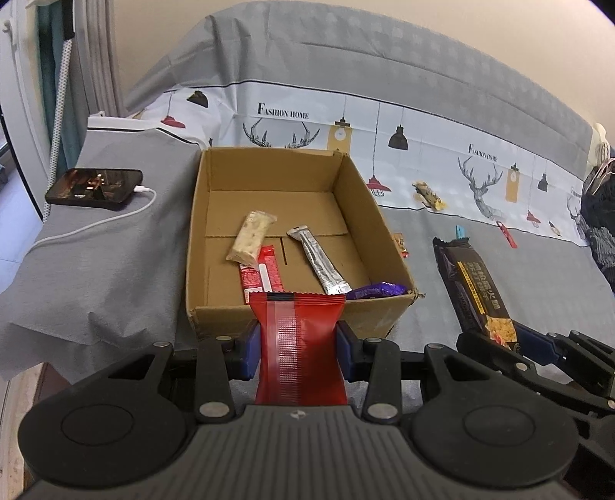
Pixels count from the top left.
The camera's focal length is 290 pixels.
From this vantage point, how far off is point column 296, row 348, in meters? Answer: 0.132m
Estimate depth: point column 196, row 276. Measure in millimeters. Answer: 351mm
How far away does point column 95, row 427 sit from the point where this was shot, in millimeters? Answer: 42mm
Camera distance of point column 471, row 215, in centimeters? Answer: 69.1cm
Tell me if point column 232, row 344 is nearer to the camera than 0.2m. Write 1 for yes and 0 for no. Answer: 1
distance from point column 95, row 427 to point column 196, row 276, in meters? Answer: 0.321m
